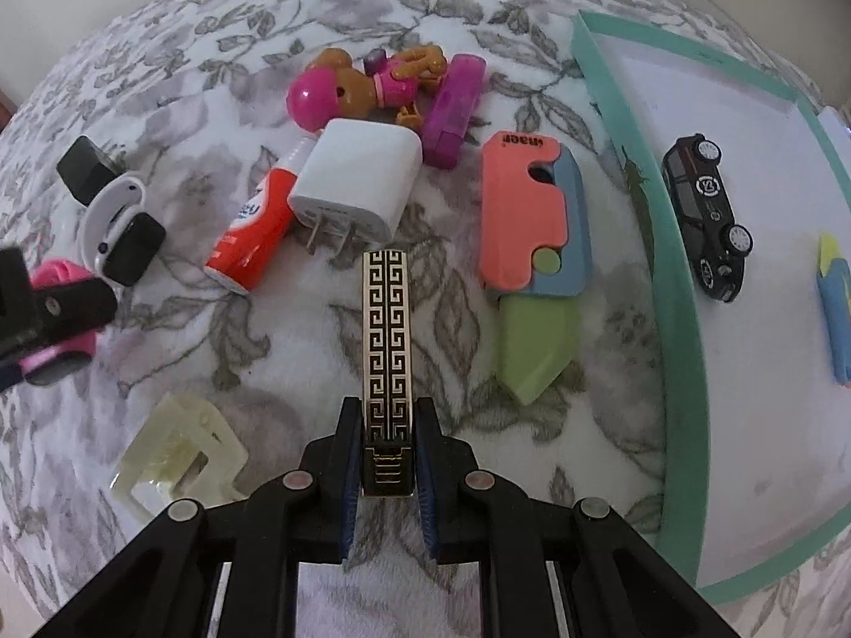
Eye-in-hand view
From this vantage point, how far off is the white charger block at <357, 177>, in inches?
5.2 in

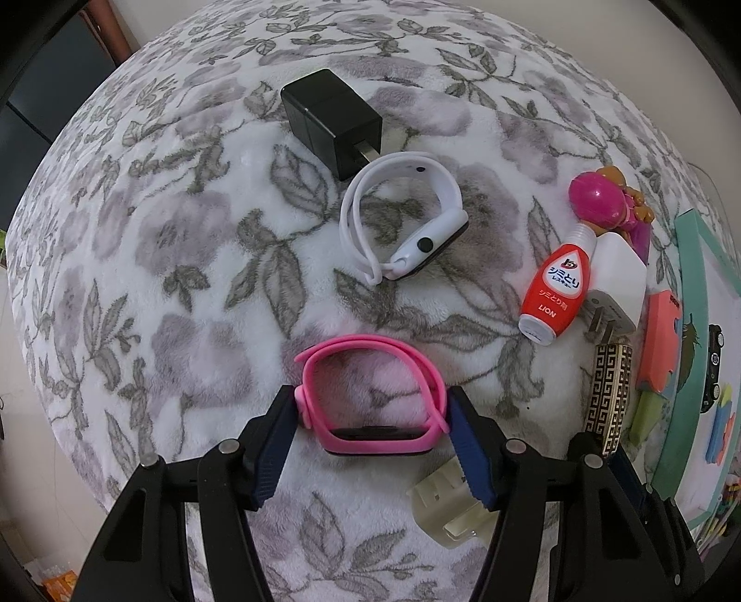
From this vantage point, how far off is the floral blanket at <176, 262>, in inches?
5.1 in

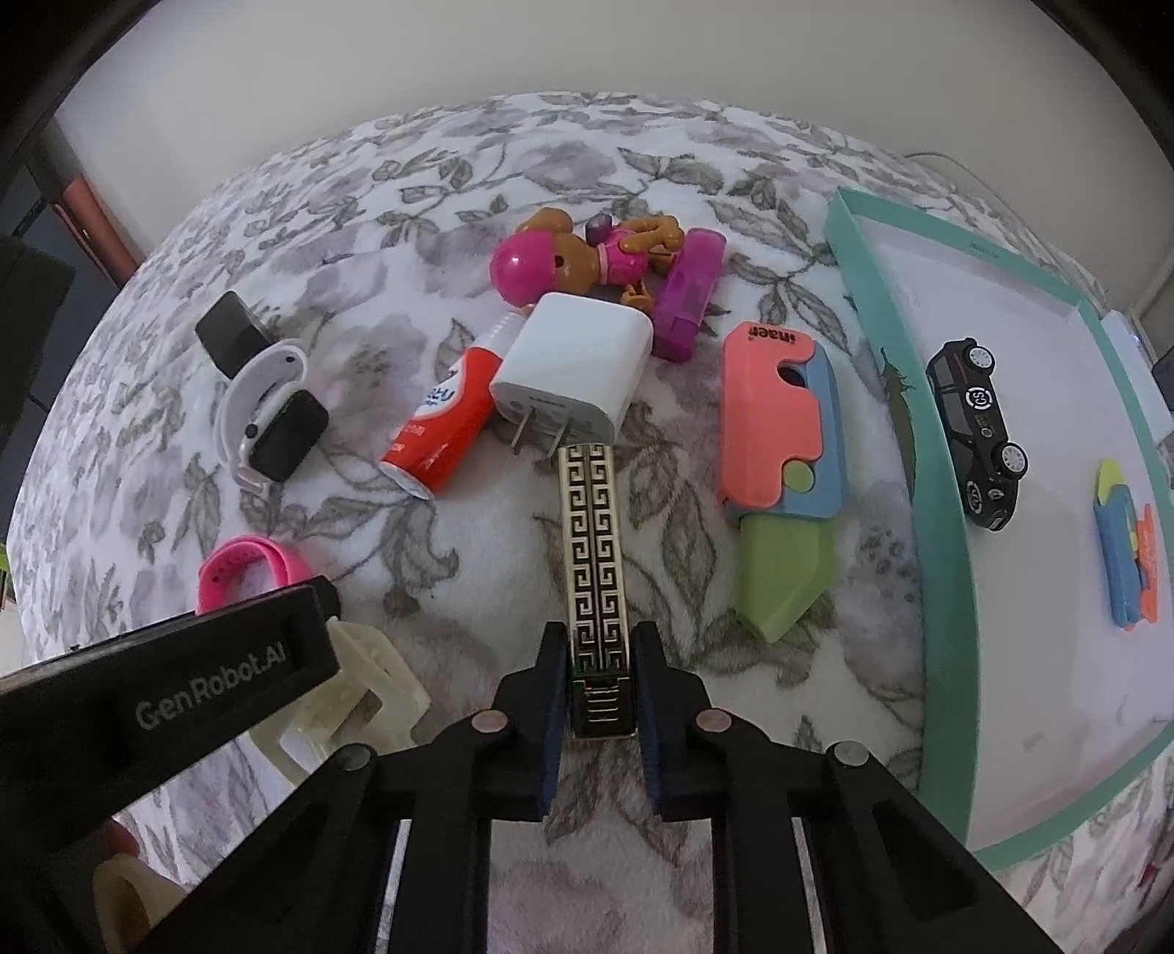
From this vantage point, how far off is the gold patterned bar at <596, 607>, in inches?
4.4 in

